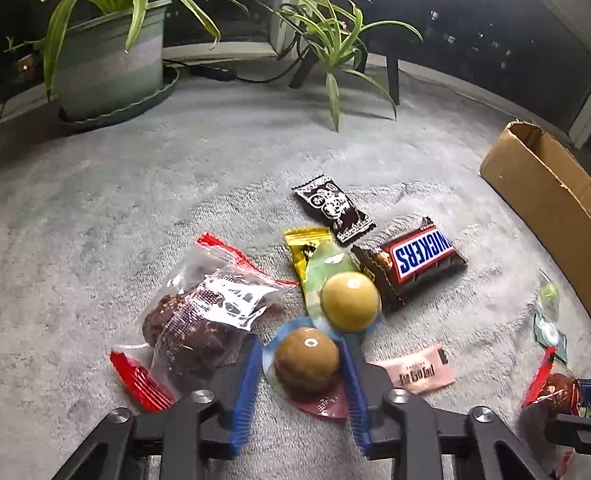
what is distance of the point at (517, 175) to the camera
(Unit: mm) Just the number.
201

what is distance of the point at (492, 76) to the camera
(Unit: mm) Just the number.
438

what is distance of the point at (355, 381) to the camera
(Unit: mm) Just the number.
84

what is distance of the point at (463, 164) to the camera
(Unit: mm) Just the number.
251

